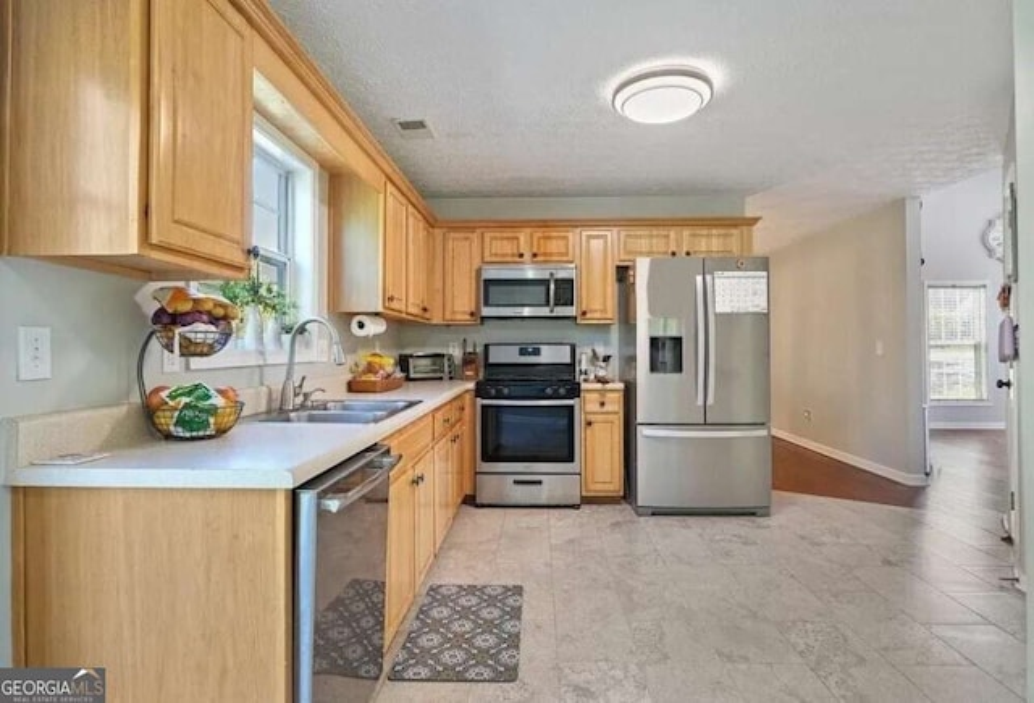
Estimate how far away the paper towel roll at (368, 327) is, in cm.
313.5
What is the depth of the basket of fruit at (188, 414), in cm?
152.0
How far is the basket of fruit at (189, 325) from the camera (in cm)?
160.0
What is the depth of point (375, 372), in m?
3.281
